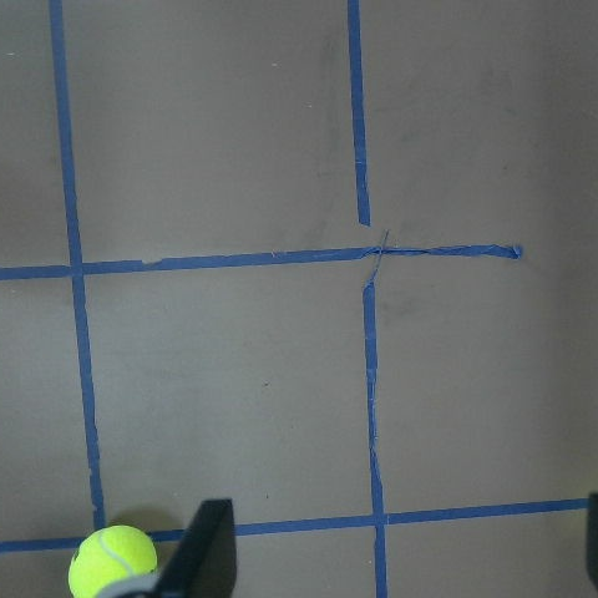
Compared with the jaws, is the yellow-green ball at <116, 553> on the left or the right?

left

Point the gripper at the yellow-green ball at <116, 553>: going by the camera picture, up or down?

down

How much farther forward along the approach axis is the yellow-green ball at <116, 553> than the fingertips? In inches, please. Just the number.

10.9

